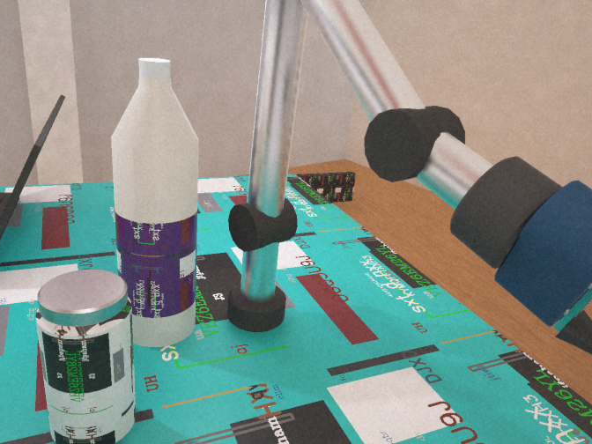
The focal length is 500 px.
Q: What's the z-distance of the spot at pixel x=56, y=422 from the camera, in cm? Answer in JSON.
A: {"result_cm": 41.6}
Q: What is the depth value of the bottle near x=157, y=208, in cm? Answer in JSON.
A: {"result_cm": 50.2}
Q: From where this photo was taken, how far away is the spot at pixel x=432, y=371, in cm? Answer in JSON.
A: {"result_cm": 57.6}
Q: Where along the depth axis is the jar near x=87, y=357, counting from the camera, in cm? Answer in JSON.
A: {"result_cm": 38.7}
